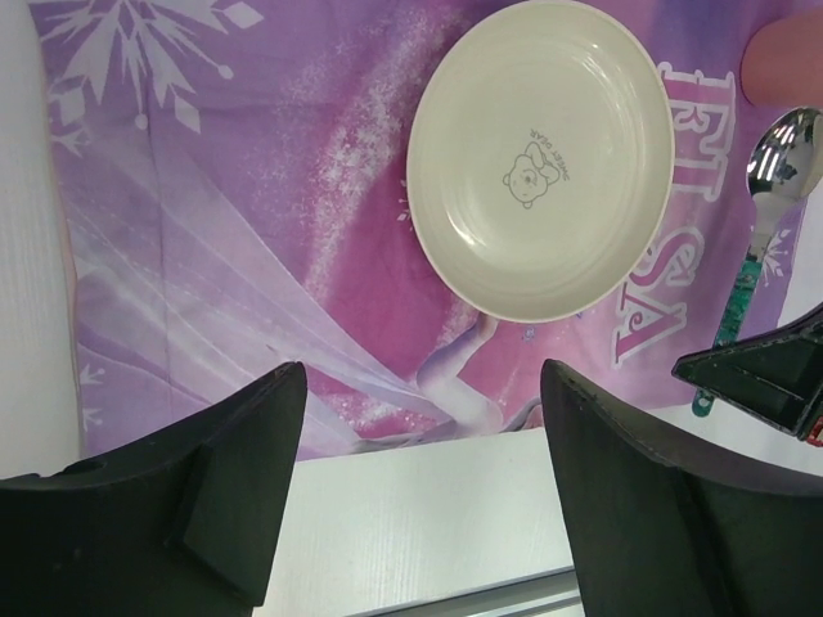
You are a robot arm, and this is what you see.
How far would my fingertips travel in a straight line to get to the plate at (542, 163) in centimeters? Return JSON.
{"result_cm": 23.9}
